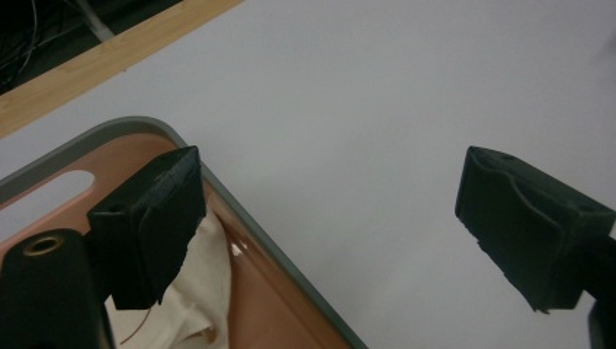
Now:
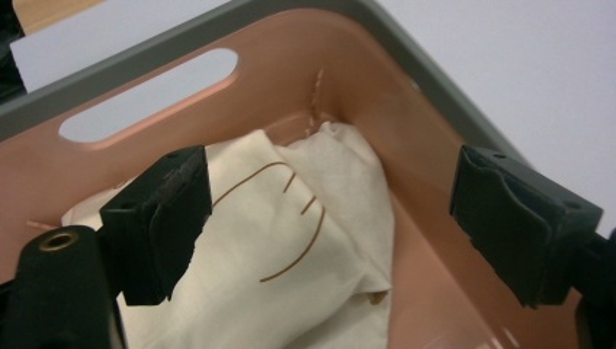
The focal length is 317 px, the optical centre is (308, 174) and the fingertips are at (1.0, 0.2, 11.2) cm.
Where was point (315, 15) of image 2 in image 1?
[145, 137]
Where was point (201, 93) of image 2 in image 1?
[67, 204]
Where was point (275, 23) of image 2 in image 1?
[115, 146]
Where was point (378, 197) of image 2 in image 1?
[215, 257]
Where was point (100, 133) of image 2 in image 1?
out of view
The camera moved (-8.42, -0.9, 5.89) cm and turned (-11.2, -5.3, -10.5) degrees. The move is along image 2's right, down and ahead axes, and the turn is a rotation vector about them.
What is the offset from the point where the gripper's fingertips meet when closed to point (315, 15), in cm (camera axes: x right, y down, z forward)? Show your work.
Same point in image 1: (145, 137)
Lens distortion: small
Corrected for the turn = (145, 137) rotated by (11.2, 5.3, 10.5) degrees = (188, 48)
Shift in x = 188 - 315 = -127 px
Pixels from centre = 188 - 308 = -120 px
Depth = (focal length * move right - pixels from centre * move ahead) / shift = (317 * (-8.42) - (-120) * 5.89) / (-127) = (-2669.14 - (-706.8)) / (-127) = -1962.34 / (-127) = 15.5 cm
Right of the camera = (x - centre x) * depth / focal length = (315 - 308) * 15.5 / 317 = 0.3 cm
Down from the camera = (y - centre y) * depth / focal length = (15 - 174) * 15.5 / 317 = -7.8 cm
From the fingertips = (right, down, depth) - fingertips = (0.3, -7.8, 15.5) - (1.0, 0.2, 11.2) = (-0.7, -8.0, 4.3) cm
Between the fingers? no
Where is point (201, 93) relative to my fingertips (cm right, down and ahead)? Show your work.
Same point in image 1: (67, 204)
Lens distortion: small
Corrected for the turn = (67, 204) rotated by (11.2, 5.3, 10.5) degrees = (112, 102)
Shift in x = 112 - 201 = -89 px
Pixels from centre = 112 - 308 = -196 px
Depth = (focal length * move right - pixels from centre * move ahead) / shift = (317 * (-8.42) - (-196) * 5.89) / (-89) = (-2669.14 - (-1154.44)) / (-89) = -1514.7 / (-89) = 17.0 cm
Right of the camera = (x - centre x) * depth / focal length = (201 - 308) * 17.0 / 317 = -5.7 cm
Down from the camera = (y - centre y) * depth / focal length = (93 - 174) * 17.0 / 317 = -4.3 cm
From the fingertips = (right, down, depth) - fingertips = (-5.7, -4.3, 17.0) - (1.0, 0.2, 11.2) = (-6.7, -4.5, 5.8) cm
Between the fingers? no
